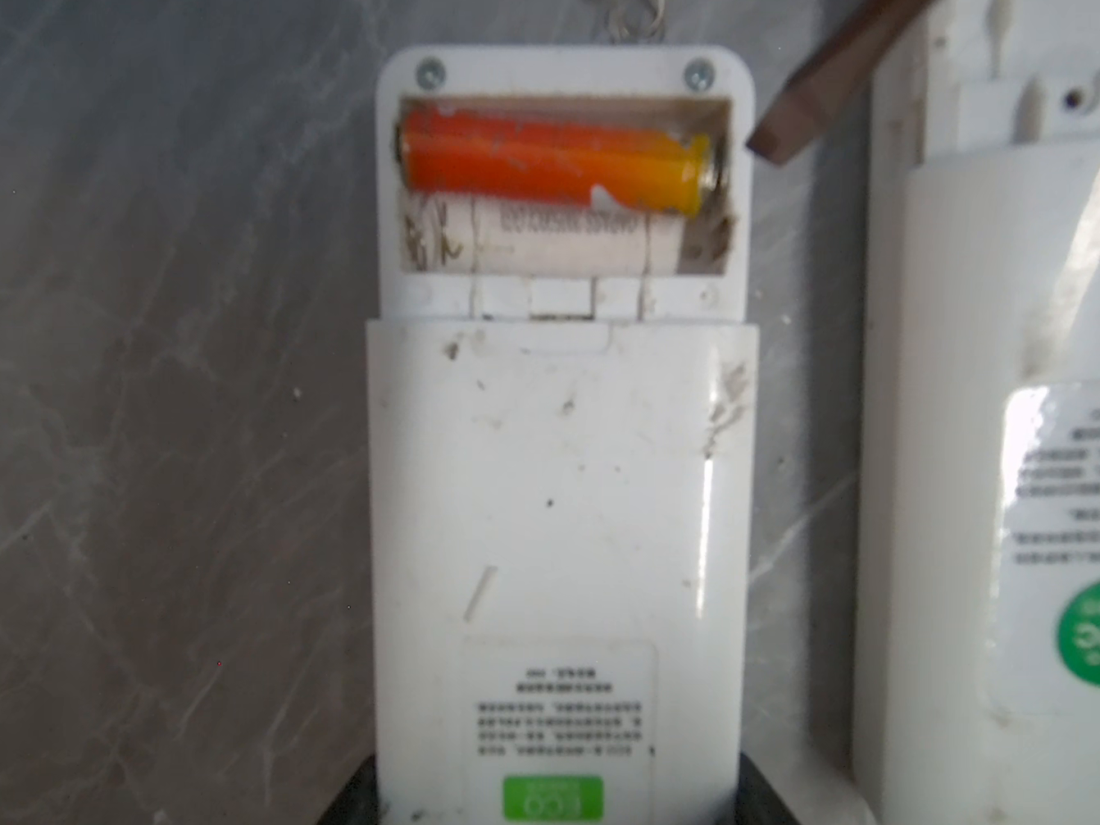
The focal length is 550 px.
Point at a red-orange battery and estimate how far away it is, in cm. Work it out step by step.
Position in the image: (579, 164)
Edges: (397, 145), (720, 174)
Apparent span = √((720 − 397)² + (174 − 145)²) = 324 px
Actual span ≈ 4.4 cm
Depth = focal length × actual span ÷ apparent span = 550 × 4.4 ÷ 324 = 7.5 cm
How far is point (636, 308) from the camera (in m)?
0.076
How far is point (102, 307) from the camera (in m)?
0.108
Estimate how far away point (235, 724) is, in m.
0.119
